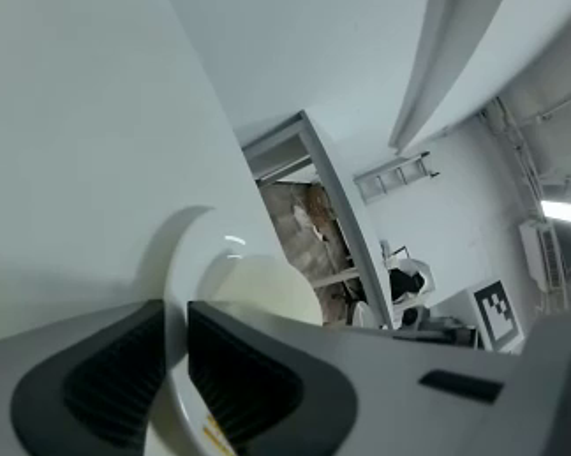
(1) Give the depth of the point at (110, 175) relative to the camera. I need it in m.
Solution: 0.10 m.
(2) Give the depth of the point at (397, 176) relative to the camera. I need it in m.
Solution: 4.65 m.
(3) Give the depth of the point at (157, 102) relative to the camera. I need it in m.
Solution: 0.16 m.
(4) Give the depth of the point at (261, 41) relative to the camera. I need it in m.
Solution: 0.56 m.
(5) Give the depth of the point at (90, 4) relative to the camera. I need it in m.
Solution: 0.11 m.
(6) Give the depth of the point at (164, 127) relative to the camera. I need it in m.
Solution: 0.16 m.
